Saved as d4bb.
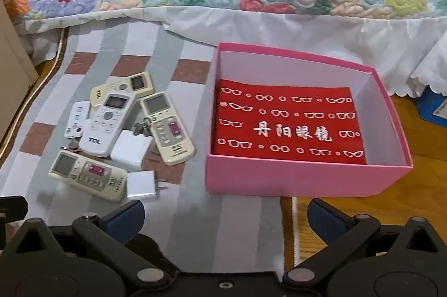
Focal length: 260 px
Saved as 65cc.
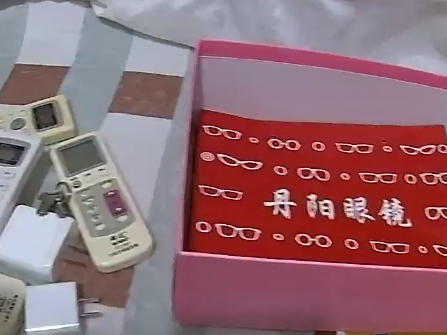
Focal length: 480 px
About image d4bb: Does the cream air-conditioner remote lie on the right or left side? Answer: Left.
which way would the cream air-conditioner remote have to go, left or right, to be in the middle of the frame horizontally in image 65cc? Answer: Right.
